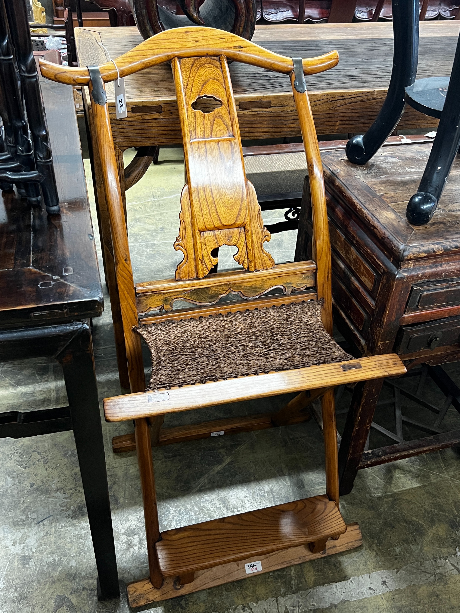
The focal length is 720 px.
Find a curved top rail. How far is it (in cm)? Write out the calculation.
Pixel: (187, 49)
Edges: (40, 64), (334, 51)
Size in the image = √((334 - 40)² + (64 - 51)²) = 294 px
Physical size ≈ 62.5 cm
Distance = focal length × physical size / size in the image = 720 × 62.5 / 294 = 153.1 cm
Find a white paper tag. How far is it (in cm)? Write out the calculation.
Pixel: (120, 99)
Edges: (119, 79), (121, 118)
Size in the image = √((121 - 119)² + (118 - 79)²) = 39 px
Physical size ≈ 8.2 cm
Distance = focal length × physical size / size in the image = 720 × 8.2 / 39 = 151.4 cm
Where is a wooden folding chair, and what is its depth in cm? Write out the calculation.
Pixel: (221, 318)
Edges: (199, 27), (251, 572)
Size in the image = √((251 - 199)² + (572 - 27)²) = 547 px
Physical size ≈ 119.8 cm
Distance = focal length × physical size / size in the image = 720 × 119.8 / 547 = 157.7 cm
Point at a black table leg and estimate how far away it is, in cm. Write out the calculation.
Pixel: (89, 454)
Edges: (75, 334), (109, 596)
Size in the image = √((109 - 75)² + (596 - 334)²) = 264 px
Physical size ≈ 52.6 cm
Distance = focal length × physical size / size in the image = 720 × 52.6 / 264 = 143.5 cm
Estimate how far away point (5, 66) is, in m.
1.34
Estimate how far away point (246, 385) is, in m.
1.33
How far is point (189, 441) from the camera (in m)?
2.03
